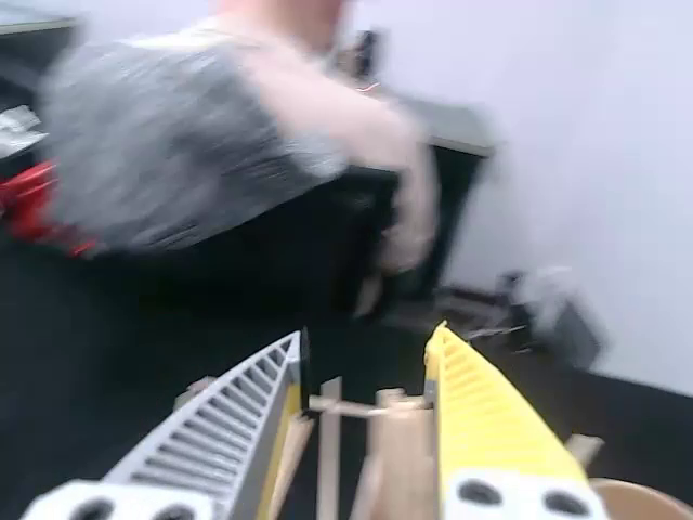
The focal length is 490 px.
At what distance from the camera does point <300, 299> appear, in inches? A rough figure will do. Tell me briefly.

21 in.

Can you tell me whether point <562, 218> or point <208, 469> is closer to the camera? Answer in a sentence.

It looks like point <208, 469> is nearer.

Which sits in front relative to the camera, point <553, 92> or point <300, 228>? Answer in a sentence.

Point <300, 228> is closer to the camera.

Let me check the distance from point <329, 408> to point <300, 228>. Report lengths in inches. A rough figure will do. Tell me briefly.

Close to 8 in.

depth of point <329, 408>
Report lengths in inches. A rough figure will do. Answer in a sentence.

Point <329, 408> sits about 16 in away.

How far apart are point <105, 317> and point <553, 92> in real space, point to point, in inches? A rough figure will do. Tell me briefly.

Roughly 51 in in a straight line.

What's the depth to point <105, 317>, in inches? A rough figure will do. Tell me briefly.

Estimated at 18 in.

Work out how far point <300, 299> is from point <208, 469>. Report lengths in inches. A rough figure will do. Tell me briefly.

Around 17 in.

